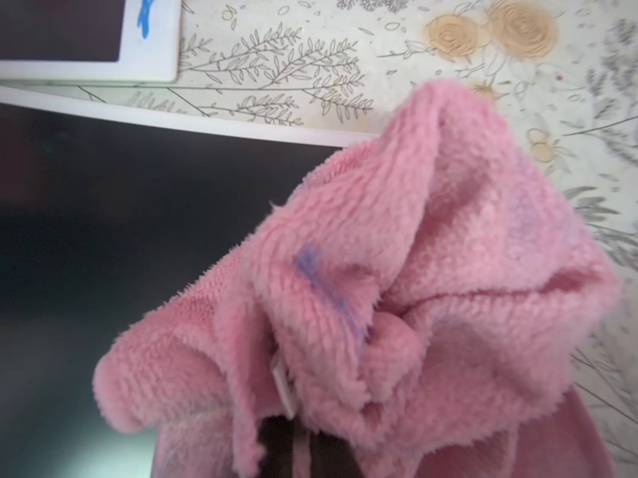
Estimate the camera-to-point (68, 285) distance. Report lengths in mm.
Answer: 105 millimeters.
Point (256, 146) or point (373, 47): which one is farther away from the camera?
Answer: Point (373, 47).
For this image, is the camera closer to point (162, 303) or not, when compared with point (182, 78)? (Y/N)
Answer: Y.
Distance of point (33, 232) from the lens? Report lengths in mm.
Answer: 108 millimeters.
